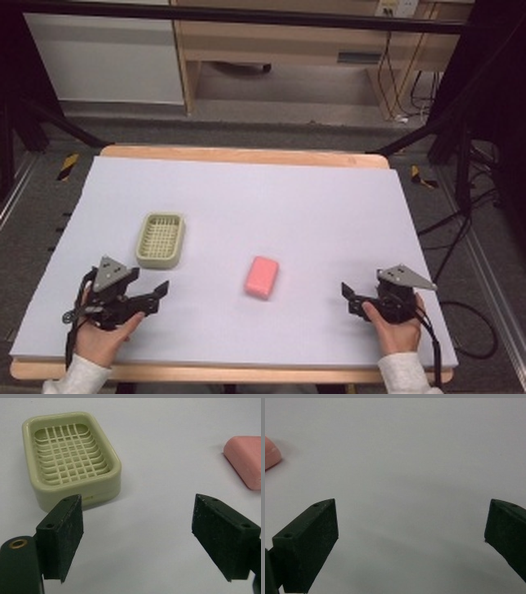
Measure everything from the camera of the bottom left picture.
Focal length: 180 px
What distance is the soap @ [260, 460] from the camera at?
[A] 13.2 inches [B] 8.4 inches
B
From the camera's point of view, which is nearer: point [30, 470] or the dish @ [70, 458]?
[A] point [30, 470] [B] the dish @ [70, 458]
A
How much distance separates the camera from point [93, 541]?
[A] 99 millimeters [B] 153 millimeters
B
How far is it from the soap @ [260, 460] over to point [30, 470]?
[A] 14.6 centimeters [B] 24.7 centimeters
B
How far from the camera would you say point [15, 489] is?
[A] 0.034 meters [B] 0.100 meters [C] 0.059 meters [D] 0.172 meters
D
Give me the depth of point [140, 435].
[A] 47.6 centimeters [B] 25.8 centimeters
B
